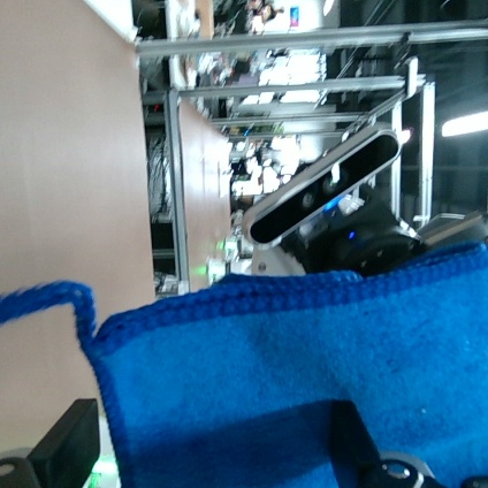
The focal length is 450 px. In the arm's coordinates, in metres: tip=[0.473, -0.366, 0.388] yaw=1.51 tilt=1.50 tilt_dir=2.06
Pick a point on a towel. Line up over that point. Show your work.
Towel: at (214, 375)
Spot straight below the gripper: (214, 431)
Gap right in the picture ≈ -0.032 m
Gap up in the picture ≈ 0.013 m
Picture right, in the arm's axes = (cos(yaw), sin(yaw)) = (cos(1.51), sin(1.51)) = (0.061, 0.998)
Picture up, in the arm's axes = (-sin(yaw), cos(yaw)) = (-0.998, 0.061)
Move = gap right × picture right + gap up × picture up = -0.032 × (0.061, 0.998) + 0.013 × (-0.998, 0.061) = (-0.015, -0.031) m
New position = tip + move = (0.473, -0.366) + (-0.015, -0.031) = (0.458, -0.397) m
Distance to move = √((-0.015)² + (-0.031)²) = 0.034 m
Lined up before the move (within 0.02 m)? 0.034 ≥ 0.02, so no
